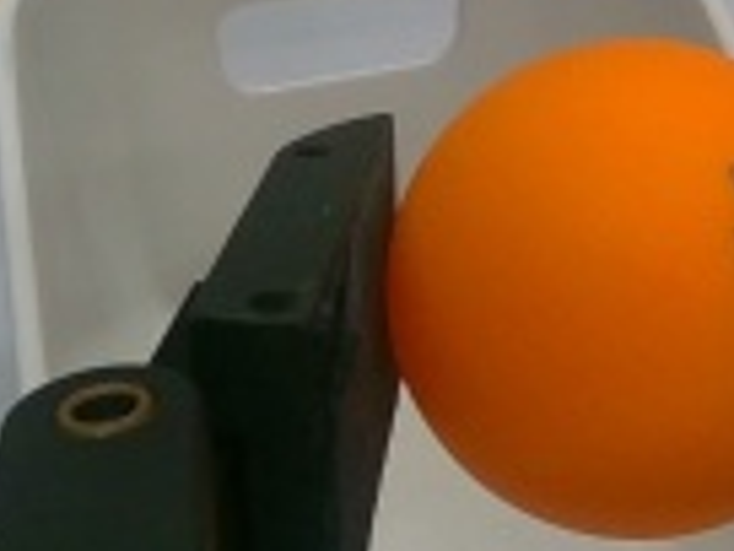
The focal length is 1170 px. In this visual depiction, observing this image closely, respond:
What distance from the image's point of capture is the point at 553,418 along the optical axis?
81 mm

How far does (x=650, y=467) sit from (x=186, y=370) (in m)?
0.032

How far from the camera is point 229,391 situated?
7.7 cm

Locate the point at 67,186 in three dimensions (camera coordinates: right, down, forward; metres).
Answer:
(-0.044, -0.013, 0.179)

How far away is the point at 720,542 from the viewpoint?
0.200 meters

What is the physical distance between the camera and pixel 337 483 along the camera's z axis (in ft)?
0.259

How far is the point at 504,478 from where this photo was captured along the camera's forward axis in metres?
0.087

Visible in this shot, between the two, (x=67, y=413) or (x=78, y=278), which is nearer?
(x=67, y=413)

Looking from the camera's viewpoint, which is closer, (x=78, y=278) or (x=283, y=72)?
(x=78, y=278)

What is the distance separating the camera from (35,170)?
15.4cm

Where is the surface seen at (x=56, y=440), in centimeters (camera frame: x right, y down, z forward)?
(-1.8, 0.9, 7.1)

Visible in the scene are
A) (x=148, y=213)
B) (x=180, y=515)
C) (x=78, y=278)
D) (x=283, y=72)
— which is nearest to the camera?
(x=180, y=515)

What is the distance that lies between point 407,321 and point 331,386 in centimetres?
1.5

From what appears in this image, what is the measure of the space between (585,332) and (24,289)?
80mm

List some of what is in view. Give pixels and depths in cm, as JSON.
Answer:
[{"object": "white bin", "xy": [148, 121], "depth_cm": 20.2}]

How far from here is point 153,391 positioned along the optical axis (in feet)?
0.248

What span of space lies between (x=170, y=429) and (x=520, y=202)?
28 mm

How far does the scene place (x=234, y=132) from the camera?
0.210 meters
